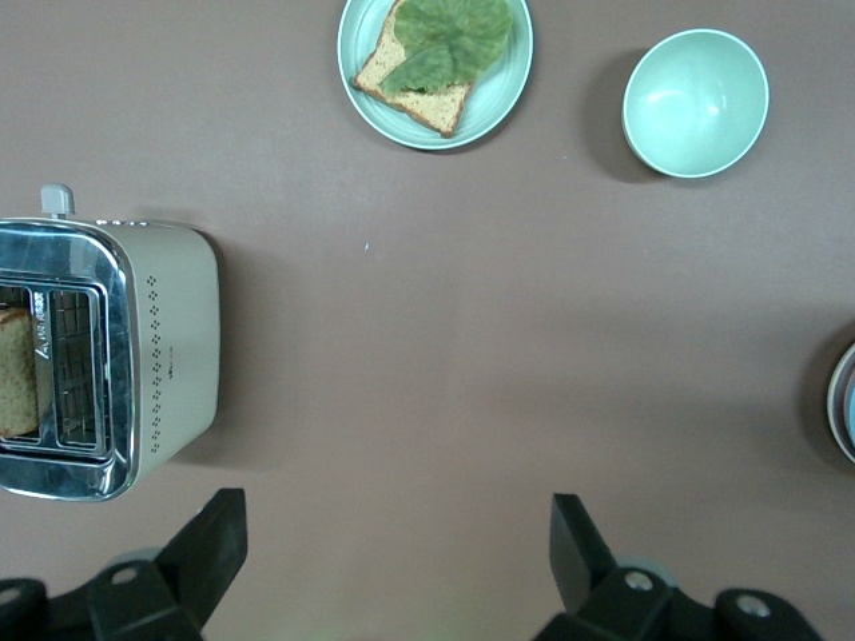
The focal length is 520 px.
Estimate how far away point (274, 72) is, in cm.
55.5
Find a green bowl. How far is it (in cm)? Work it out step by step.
Pixel: (696, 99)
Endpoints: (696, 30), (696, 176)
Size in the image = 176 - 30 = 146 px
Physical size: about 13.5 cm
Distance = focal length * physical size / size in the image = 520 * 13.5 / 146 = 48.1 cm
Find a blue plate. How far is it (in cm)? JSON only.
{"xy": [494, 96], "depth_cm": 54.0}
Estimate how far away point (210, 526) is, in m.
0.129
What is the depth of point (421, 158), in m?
0.562
